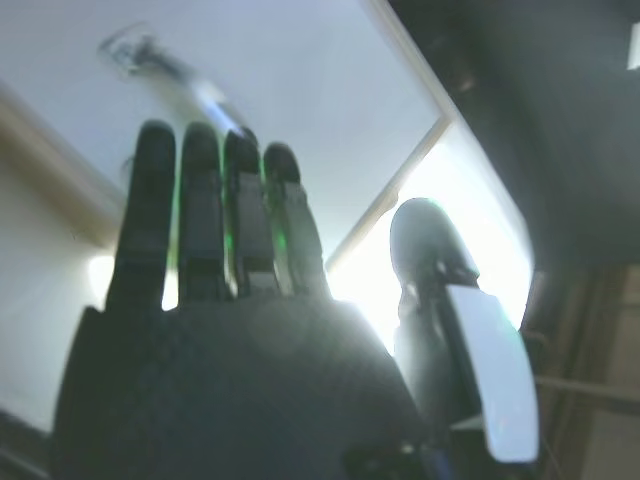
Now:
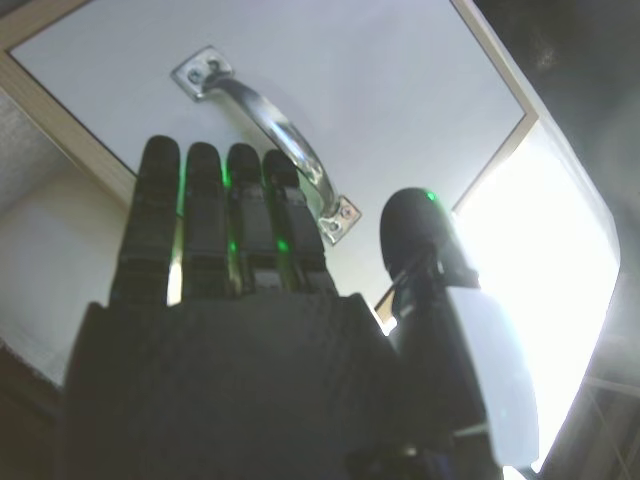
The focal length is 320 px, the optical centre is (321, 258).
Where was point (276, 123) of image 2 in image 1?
[216, 102]
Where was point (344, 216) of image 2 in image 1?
hidden
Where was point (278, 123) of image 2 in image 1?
[218, 99]
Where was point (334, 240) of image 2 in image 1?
hidden
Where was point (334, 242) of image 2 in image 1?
hidden
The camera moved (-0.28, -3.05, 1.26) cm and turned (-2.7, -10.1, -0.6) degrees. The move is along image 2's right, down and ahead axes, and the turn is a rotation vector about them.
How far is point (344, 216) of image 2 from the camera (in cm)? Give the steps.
Same point in image 1: hidden, so can't triangulate
Estimated depth ≈ 23.7 cm
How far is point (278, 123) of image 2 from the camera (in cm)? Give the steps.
Same point in image 1: (218, 99)
Lens distortion: small
Corrected for the turn = (218, 99) rotated by (2.7, 10.1, 0.6) degrees = (277, 86)
Shift in y = 86 - 123 = -37 px
Pixels from centre = 86 - 258 = -172 px
Depth = (focal length × move down - pixels from centre × move ahead) / shift = (320 × (-3.05) - (-172) × 1.26) / (-37) = (-976 - (-216.72)) / (-37) = -759.28 / (-37) = 20.5 cm
